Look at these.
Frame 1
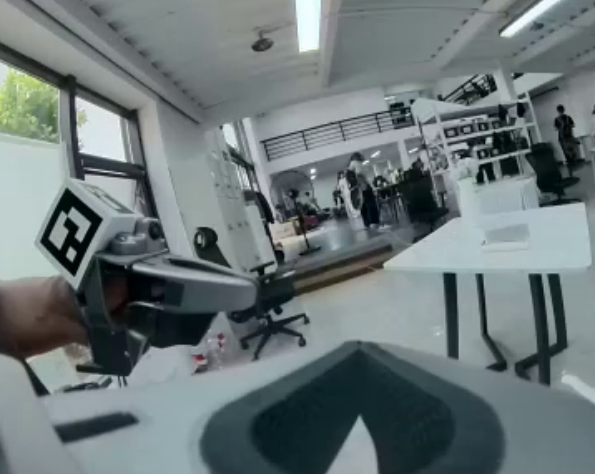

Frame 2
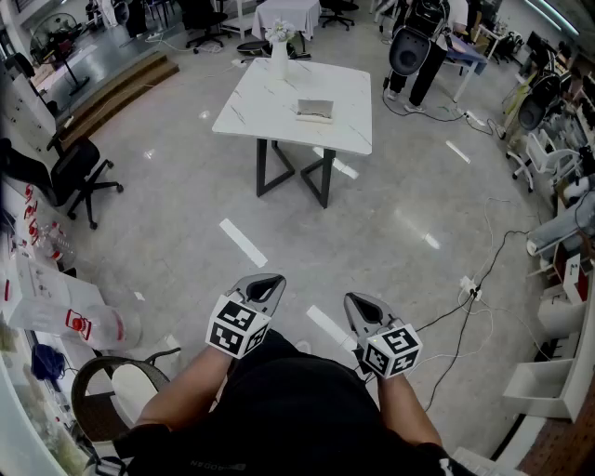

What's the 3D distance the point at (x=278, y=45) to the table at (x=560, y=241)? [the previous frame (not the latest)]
303 centimeters
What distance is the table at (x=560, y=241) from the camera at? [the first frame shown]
48 centimeters
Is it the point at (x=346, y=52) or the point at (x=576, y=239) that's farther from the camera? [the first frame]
the point at (x=346, y=52)
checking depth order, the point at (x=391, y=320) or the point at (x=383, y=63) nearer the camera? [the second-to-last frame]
the point at (x=391, y=320)
